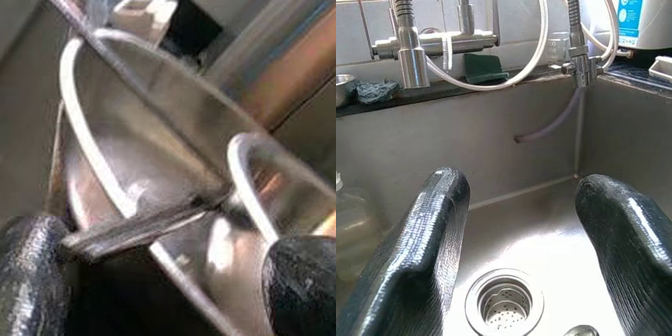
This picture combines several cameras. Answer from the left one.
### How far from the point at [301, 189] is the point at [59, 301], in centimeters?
20.2 centimeters.

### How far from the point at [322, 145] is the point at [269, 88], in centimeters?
5.3 centimeters.

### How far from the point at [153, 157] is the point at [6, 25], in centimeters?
35.0 centimeters.

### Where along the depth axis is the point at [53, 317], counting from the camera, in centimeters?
6.9 centimeters.

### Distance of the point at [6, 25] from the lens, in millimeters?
540 millimeters.

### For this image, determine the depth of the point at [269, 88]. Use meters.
0.389 meters.

